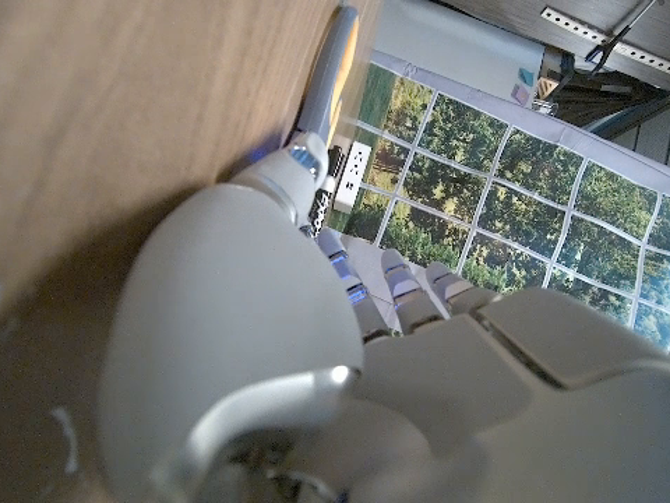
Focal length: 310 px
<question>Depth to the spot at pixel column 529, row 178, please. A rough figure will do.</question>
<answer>76 centimeters</answer>
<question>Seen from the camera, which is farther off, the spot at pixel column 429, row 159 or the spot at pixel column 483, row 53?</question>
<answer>The spot at pixel column 483, row 53</answer>
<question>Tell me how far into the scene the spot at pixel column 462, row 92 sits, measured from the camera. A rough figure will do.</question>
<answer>77 centimeters</answer>
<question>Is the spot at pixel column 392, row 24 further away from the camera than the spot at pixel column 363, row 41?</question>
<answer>Yes</answer>
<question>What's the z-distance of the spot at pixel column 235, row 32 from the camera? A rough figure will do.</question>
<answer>7 centimeters</answer>
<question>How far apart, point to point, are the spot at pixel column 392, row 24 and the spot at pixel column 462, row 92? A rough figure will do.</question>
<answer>111 centimeters</answer>
